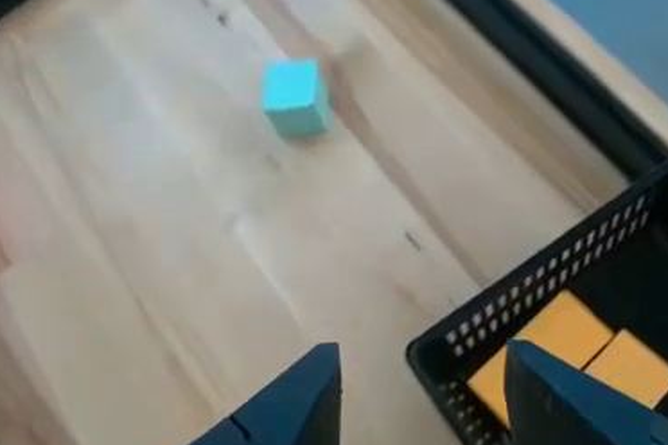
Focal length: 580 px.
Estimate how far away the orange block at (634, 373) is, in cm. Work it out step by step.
Physical size ≈ 3.1 cm
Endpoints: (604, 349), (664, 398)
Size in the image = √((664 − 604)² + (398 − 349)²) = 77 px
Depth = focal length × physical size / size in the image = 580 × 3.1 / 77 = 23.4 cm
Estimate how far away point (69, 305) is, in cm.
33.9
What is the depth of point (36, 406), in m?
0.33
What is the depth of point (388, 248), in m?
0.32
